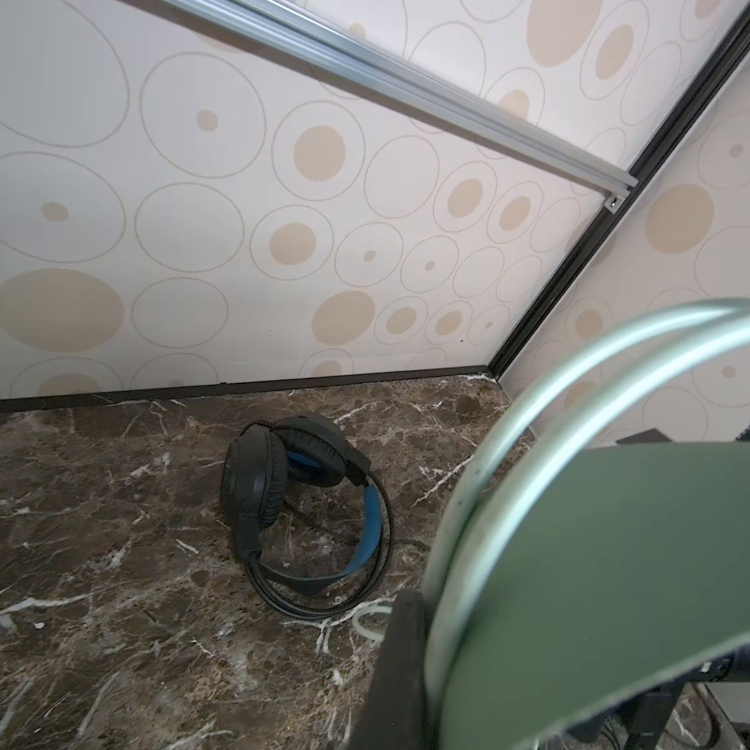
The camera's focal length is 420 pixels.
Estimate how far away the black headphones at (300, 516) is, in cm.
47.5
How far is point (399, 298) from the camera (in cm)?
68.9
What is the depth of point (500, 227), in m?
0.683
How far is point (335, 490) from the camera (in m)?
0.569
